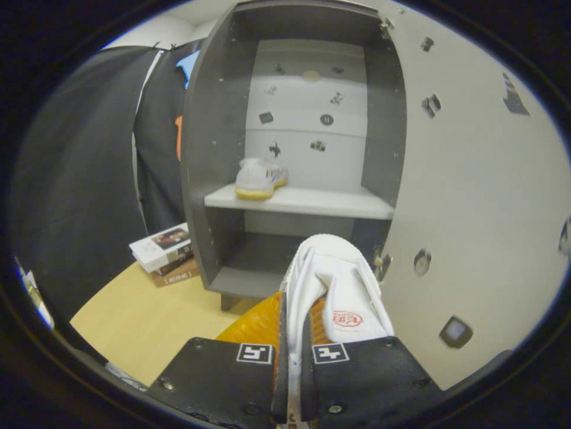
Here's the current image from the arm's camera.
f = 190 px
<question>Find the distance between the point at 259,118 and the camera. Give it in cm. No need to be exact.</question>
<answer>49</answer>
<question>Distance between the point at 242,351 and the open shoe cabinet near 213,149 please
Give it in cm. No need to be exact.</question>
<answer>37</answer>
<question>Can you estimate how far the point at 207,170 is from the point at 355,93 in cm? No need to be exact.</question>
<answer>47</answer>
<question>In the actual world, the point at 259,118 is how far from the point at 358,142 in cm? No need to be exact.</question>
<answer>29</answer>
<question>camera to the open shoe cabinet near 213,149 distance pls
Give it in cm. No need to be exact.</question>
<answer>34</answer>
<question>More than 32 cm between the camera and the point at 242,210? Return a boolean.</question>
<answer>true</answer>
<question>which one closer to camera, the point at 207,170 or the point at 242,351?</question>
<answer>point at 242,351</answer>
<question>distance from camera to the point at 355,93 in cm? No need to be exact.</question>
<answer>44</answer>
